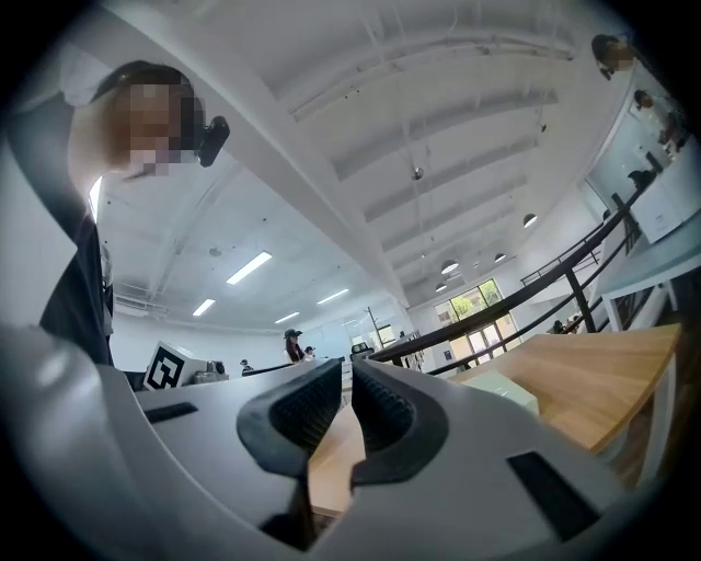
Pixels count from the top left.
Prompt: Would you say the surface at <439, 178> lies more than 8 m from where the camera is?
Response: No.

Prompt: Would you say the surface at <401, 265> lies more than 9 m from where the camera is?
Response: No.

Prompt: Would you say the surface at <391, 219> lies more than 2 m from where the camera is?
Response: Yes.

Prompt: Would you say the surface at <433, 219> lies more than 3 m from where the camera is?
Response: Yes.

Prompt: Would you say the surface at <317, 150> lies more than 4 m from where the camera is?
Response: No.

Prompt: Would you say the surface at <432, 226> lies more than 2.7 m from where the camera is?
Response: Yes.

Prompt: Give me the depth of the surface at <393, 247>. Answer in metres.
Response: I'd estimate 5.00 m.

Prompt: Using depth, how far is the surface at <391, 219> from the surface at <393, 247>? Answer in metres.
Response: 1.06 m or so.

